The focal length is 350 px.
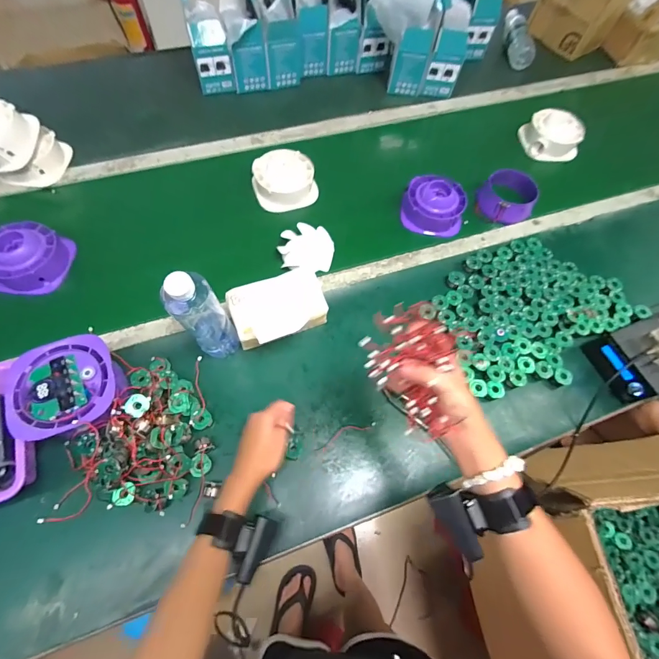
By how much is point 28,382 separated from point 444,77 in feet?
3.785

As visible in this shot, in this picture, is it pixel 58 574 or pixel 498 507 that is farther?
pixel 58 574

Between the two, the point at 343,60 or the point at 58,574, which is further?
the point at 343,60

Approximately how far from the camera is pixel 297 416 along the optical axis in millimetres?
596

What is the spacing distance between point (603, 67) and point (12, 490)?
1.886m

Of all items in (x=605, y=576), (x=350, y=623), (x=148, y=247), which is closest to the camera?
(x=605, y=576)

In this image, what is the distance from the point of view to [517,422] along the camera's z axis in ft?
1.987

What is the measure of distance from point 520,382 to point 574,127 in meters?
0.743

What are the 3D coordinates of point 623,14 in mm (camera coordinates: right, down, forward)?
(903, -968, 1073)

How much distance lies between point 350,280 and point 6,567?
2.287 ft

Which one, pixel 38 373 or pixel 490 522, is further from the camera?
pixel 38 373

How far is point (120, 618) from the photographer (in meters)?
0.466

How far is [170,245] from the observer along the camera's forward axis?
994mm

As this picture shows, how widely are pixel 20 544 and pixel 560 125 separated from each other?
4.587 feet

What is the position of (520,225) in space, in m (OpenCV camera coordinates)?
(0.451, -0.247, 0.827)

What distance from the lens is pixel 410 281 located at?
71.7cm

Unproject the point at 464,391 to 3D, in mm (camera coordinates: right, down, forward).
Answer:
(142, 66, 367)

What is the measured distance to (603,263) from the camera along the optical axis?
77.5 centimetres

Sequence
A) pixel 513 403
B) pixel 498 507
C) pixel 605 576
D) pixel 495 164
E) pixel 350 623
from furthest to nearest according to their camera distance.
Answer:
pixel 495 164, pixel 350 623, pixel 513 403, pixel 605 576, pixel 498 507

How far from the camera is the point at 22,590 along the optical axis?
48.5cm

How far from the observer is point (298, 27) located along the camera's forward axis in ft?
2.777

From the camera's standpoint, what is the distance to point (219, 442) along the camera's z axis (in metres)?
0.569

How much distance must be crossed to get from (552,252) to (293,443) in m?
0.696
